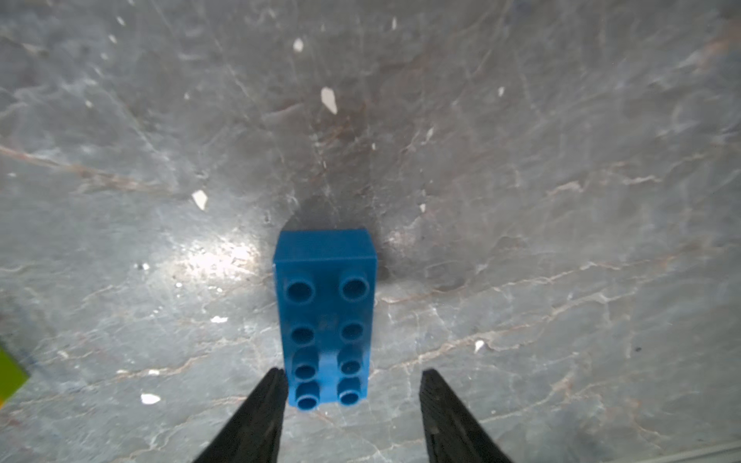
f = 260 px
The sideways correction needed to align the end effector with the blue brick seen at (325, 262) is 0.4 in to the left.
